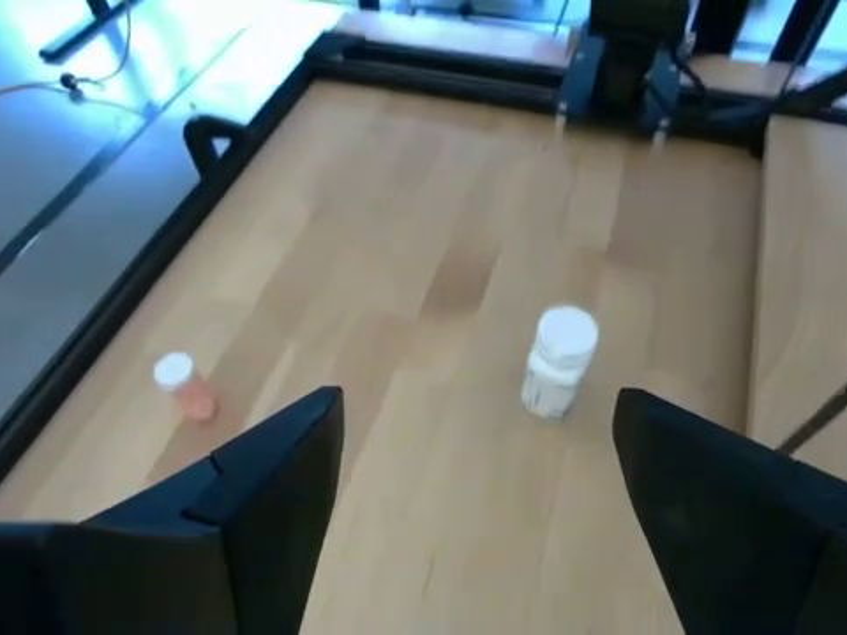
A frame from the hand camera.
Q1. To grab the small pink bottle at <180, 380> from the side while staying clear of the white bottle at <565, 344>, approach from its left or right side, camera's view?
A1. Left

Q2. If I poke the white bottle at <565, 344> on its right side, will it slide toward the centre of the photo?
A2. Yes

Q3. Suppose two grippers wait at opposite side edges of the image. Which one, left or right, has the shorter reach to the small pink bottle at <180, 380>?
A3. Left

